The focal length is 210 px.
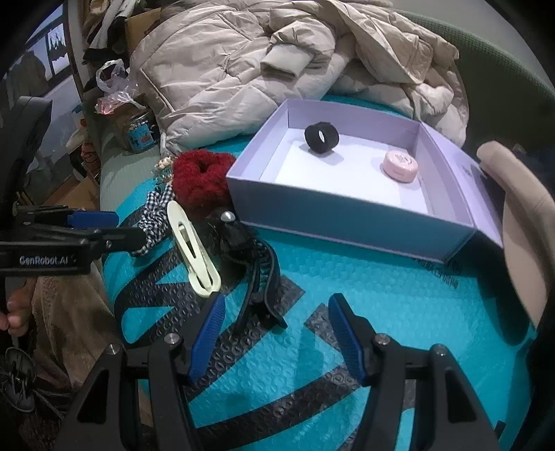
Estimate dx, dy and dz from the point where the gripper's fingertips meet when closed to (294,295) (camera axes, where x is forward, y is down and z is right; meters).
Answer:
(0.039, 0.008, 0.014)

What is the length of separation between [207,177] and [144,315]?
14.1 cm

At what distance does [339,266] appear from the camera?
180mm

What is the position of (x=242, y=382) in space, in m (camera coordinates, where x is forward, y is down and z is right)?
(0.126, 0.102, -0.024)

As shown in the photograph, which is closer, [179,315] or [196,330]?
[196,330]

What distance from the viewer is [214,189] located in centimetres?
18.3

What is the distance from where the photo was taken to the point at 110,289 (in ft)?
0.587

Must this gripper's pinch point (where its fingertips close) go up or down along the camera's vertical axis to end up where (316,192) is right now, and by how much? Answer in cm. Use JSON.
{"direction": "up", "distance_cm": 7.1}

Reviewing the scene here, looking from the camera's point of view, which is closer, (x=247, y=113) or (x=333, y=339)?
(x=333, y=339)

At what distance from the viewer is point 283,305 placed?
0.163 meters

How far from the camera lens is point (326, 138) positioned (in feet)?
0.837

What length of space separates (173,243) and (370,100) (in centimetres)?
41.4

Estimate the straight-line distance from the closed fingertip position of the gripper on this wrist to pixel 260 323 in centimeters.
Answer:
3.9

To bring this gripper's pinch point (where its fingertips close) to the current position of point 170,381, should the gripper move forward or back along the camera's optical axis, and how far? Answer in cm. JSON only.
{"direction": "back", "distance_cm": 7.7}

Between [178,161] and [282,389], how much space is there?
0.245m

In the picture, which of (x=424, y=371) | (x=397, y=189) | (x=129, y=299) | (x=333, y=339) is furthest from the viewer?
(x=397, y=189)

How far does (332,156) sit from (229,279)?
214mm

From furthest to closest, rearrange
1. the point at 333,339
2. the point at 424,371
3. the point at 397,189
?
the point at 397,189 > the point at 333,339 > the point at 424,371

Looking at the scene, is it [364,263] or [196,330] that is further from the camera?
[364,263]

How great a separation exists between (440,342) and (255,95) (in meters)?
0.393

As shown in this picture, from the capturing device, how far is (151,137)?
0.370m

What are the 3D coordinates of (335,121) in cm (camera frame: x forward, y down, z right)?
(30.0, -19.2, 9.7)

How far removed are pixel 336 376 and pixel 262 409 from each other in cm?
5.8

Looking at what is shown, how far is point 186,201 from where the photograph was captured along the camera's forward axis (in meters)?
0.184

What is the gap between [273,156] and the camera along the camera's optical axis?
279 millimetres

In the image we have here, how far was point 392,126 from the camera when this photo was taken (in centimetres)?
27.1

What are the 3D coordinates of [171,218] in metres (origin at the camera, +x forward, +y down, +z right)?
(0.186, -0.020, -0.100)
